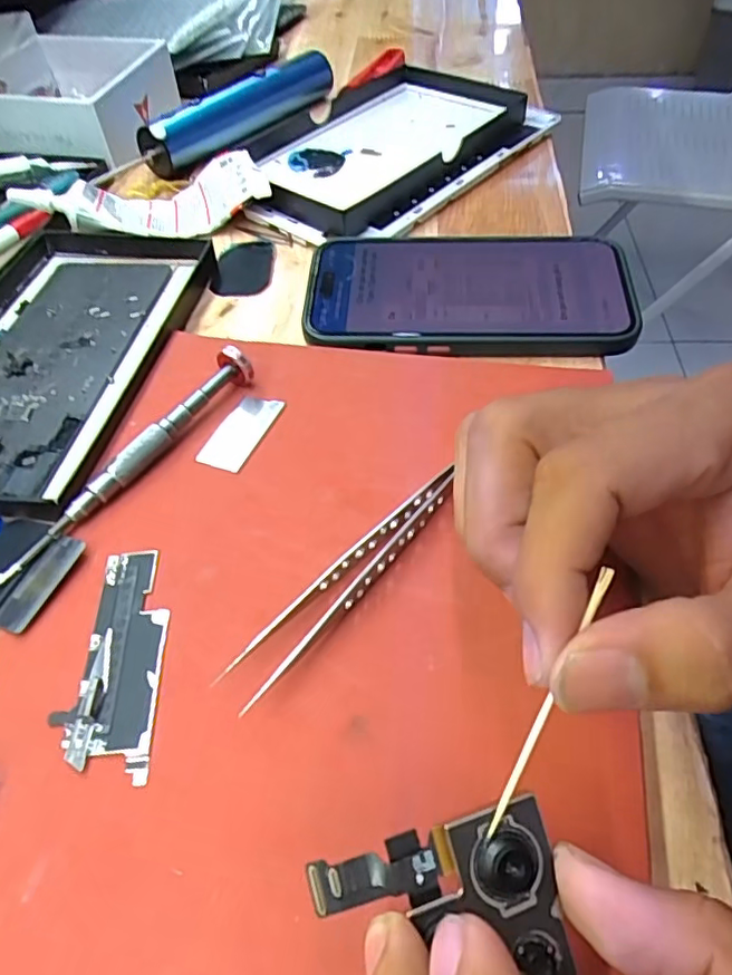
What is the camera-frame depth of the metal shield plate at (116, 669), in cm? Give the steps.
Opposite edges: (110, 555), (81, 773)
Real size across the line of sight ~ 6.7 cm
Apparent size = sqrt((110 - 81)**2 + (773 - 555)**2) = 220 px
Focal length ~ 640 px
Distance = focal length * real size / apparent size = 640 * 6.7 / 220 = 19.5 cm
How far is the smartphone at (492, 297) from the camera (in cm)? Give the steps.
Opposite edges: (306, 293), (636, 297)
Real size across the line of sight ~ 15.4 cm
Apparent size = sqrt((636 - 306)**2 + (297 - 293)**2) = 330 px
Distance = focal length * real size / apparent size = 640 * 15.4 / 330 = 29.9 cm
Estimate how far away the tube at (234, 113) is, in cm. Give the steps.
Opposite edges: (140, 155), (331, 66)
Real size across the line of sight ~ 13.6 cm
Apparent size = sqrt((331 - 140)**2 + (155 - 66)**2) = 211 px
Distance = focal length * real size / apparent size = 640 * 13.6 / 211 = 41.3 cm
